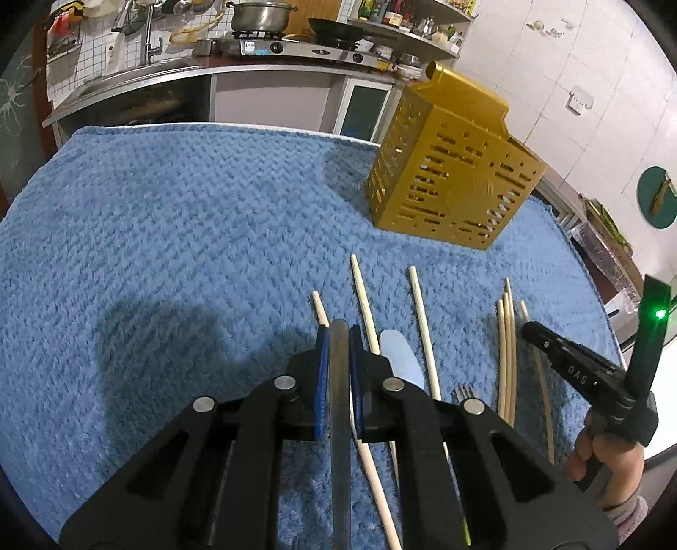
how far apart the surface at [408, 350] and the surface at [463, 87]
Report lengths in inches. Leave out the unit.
10.1
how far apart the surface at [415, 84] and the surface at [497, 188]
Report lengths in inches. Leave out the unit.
5.1
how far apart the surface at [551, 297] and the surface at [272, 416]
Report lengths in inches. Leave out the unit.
15.0
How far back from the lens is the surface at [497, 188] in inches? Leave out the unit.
8.4
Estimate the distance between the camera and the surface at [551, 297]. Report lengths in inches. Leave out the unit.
10.8
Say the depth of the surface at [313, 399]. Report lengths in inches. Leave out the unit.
2.9
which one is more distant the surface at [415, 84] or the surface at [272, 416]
surface at [415, 84]
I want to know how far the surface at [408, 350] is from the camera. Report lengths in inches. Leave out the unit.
6.9
